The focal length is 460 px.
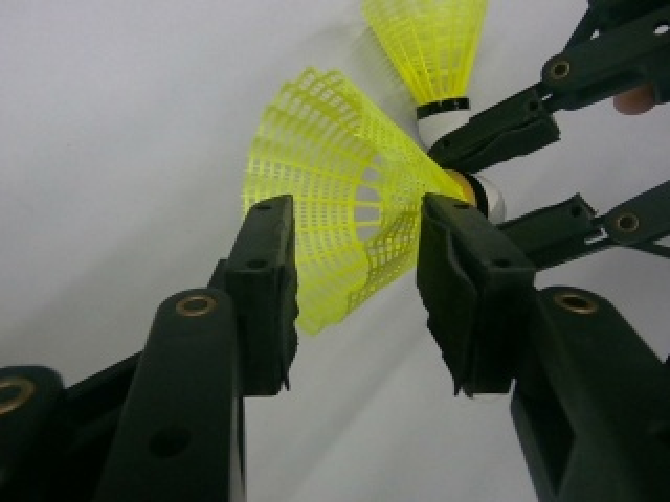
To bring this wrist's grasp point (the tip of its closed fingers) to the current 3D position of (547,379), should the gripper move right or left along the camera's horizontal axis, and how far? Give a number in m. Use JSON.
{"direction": "right", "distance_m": 0.030}

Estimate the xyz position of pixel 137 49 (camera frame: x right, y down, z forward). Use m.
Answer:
(-0.095, -0.096, 0.214)

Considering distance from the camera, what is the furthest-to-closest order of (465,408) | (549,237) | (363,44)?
(363,44) → (465,408) → (549,237)

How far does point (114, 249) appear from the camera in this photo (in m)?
0.193

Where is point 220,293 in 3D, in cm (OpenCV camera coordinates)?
(-2.0, 0.7, 7.9)

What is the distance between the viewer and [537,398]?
0.248 feet

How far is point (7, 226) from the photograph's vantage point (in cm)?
18.4

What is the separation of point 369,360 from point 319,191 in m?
0.104

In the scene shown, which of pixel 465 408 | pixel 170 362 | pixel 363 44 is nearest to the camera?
pixel 170 362

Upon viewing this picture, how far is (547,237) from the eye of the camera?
0.124m

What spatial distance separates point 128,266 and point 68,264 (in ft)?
0.078

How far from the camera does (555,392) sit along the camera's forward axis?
0.221 ft

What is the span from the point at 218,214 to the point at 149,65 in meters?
0.080

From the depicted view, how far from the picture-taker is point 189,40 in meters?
0.222

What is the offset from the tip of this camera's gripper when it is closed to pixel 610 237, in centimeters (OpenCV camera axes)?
(6.8, 0.1, 0.9)

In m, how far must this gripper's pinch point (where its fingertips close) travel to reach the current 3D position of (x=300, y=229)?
0.030

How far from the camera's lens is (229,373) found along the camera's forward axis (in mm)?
60

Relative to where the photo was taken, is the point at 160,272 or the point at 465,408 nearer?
the point at 160,272

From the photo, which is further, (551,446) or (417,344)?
(417,344)

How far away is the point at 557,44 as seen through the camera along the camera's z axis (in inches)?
11.20

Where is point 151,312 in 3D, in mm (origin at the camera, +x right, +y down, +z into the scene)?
(-78, 26, 192)

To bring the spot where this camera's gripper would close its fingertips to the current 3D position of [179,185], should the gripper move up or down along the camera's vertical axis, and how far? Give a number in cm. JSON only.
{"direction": "up", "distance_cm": 2.6}

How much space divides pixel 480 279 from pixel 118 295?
0.161m

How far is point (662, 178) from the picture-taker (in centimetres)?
28.4

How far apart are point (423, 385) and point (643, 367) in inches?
6.42

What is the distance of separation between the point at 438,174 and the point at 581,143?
0.182m

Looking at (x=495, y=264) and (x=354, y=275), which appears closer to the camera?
(x=495, y=264)
